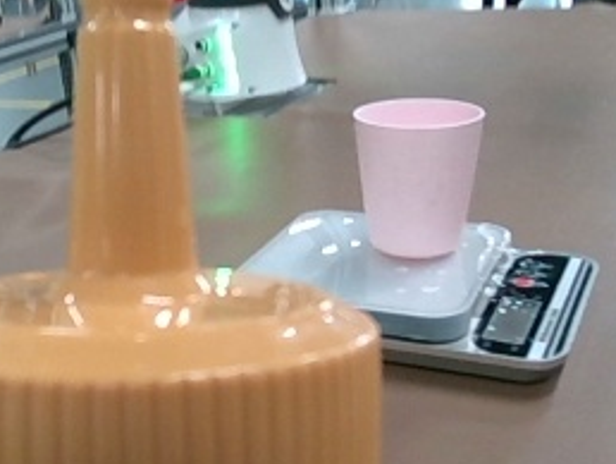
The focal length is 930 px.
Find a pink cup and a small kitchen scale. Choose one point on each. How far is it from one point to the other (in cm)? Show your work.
Pink cup: pixel (416, 144), depth ≈ 51.6 cm
Small kitchen scale: pixel (493, 309), depth ≈ 52.5 cm
Offset across the image ≈ 10.3 cm
Depth offset = 52.5 − 51.6 = 0.9 cm
Distance = √(offset across the image² + depth offset²) = √(10.3² + 0.9²) = 10.3 cm
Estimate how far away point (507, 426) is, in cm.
45.7
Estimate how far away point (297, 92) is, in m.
1.172
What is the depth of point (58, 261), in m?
0.705
